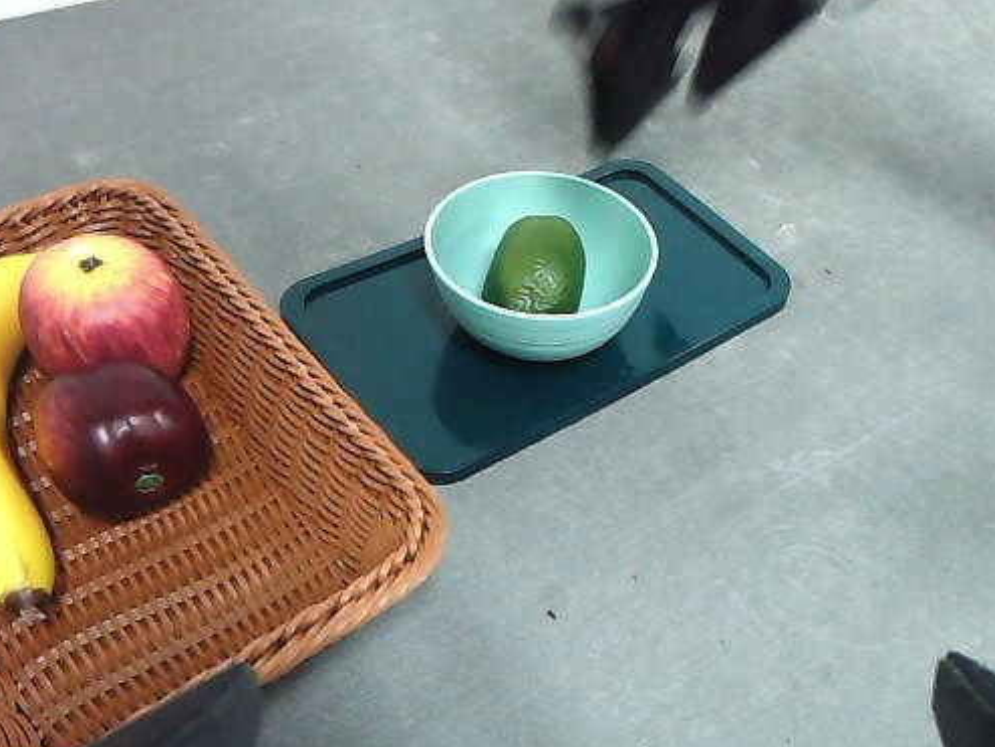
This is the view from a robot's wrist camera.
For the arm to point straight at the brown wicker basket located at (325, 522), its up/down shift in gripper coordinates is 9.4 cm down.
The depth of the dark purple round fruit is 36.7 cm.
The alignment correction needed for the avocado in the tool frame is 3.5 cm to the left and 0.2 cm up.
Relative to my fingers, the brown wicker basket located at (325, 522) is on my left.
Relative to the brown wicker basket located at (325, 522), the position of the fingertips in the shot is lower.
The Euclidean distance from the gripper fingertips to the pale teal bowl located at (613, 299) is 39.0 cm.
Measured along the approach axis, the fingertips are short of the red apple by 28.7 cm.
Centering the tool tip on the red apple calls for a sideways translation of 21.4 cm to the left.
